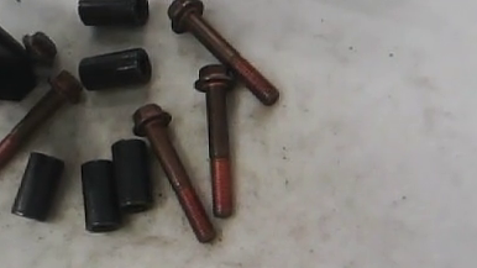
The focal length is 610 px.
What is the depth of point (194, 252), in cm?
28.8
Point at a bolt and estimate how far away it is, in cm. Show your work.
Position in the image: (151, 120)
Edges: (143, 108), (214, 228)
Size in pixels = √((214 - 143)² + (228 - 108)²) = 139 px
Real size ≈ 6.9 cm
Distance from the camera = focal length × real size / size in pixels = 610 × 6.9 / 139 = 30.3 cm
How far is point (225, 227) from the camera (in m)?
0.286
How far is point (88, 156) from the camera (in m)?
0.321
